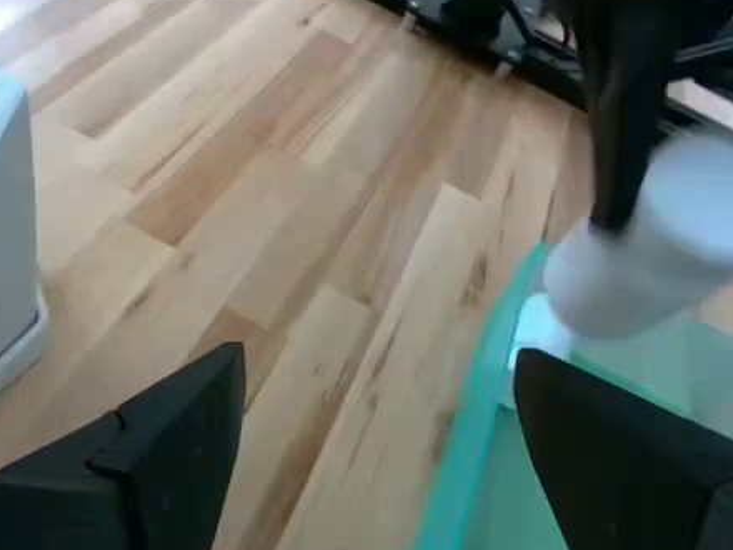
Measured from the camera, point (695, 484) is 62mm away.
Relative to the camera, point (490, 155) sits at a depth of 480mm.
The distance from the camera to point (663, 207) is 134mm.
